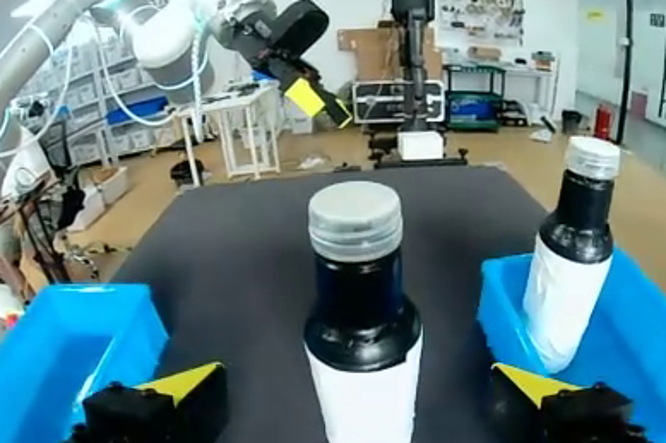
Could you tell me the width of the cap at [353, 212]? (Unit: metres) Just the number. 0.038
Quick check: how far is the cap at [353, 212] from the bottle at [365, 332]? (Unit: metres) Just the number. 0.057
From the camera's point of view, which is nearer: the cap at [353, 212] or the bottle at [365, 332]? cap
